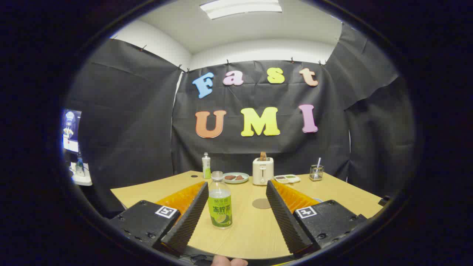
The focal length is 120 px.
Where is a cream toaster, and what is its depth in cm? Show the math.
Location: (262, 171)
Opposite edges: (252, 171), (273, 171)
Apparent size = 273 - 252 = 21 px
Physical size ≈ 11.3 cm
Distance from the camera = focal length · physical size / apparent size = 120 · 11.3 / 21 = 64.6 cm
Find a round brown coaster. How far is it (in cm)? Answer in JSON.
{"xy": [261, 203], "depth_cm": 37.7}
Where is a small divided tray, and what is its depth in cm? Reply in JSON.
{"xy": [287, 178], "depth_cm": 64.1}
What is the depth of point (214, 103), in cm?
108.8
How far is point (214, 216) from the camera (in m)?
0.21
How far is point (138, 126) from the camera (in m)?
0.65
